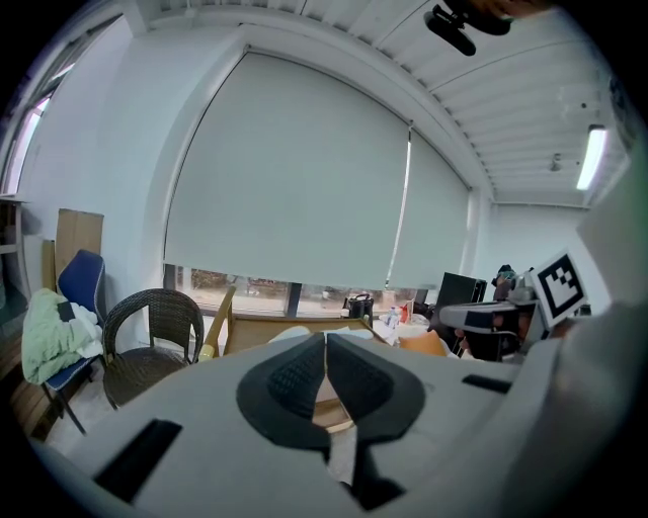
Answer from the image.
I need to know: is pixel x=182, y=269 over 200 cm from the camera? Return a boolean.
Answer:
false
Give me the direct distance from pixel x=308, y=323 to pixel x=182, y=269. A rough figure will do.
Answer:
As the crow flies, pixel x=308, y=323 to pixel x=182, y=269 is 109 cm.
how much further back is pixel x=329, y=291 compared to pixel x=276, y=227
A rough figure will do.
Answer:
The extra depth of pixel x=329, y=291 over pixel x=276, y=227 is 54 cm.
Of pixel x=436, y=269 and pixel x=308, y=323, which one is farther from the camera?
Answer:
Between pixel x=308, y=323 and pixel x=436, y=269, the more distant from the lens is pixel x=436, y=269.
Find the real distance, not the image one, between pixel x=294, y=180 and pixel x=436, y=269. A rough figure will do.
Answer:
The segment joining pixel x=294, y=180 and pixel x=436, y=269 has a length of 203 cm.
